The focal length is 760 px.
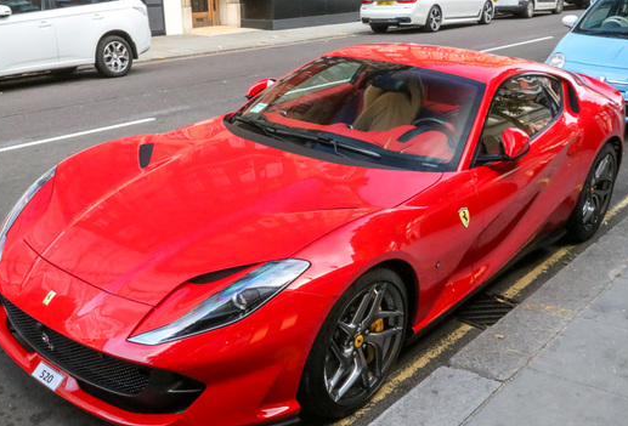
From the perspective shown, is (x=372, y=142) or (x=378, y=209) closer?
(x=378, y=209)

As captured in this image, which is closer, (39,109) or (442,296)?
(442,296)

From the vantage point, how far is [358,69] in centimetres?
494

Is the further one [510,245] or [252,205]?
[510,245]

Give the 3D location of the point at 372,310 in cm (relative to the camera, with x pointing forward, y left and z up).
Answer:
(354, -27, -45)

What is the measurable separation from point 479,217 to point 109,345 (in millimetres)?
2149

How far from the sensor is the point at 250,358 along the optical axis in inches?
120

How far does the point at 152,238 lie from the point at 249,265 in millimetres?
517

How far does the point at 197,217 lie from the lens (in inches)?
139

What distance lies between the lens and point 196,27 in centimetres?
2331

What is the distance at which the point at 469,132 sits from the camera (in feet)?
14.2

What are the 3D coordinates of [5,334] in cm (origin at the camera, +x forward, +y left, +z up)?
(362, 147, -58)

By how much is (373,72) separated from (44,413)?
9.10 feet

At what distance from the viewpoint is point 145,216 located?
3608mm

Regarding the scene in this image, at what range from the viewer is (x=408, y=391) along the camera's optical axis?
12.5ft

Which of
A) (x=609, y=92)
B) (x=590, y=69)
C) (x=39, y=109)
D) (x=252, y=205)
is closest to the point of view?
(x=252, y=205)

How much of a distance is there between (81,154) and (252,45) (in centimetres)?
1506

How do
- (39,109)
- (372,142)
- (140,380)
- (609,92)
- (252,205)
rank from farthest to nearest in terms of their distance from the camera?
(39,109) > (609,92) > (372,142) > (252,205) > (140,380)

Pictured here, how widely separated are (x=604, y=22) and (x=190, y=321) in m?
8.69

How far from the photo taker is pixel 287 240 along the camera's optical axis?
3.32 metres

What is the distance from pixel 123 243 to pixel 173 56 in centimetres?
1421

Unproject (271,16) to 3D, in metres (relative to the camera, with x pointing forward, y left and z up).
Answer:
(22.72, 1.27, 5.85)

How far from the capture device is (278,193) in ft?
12.3
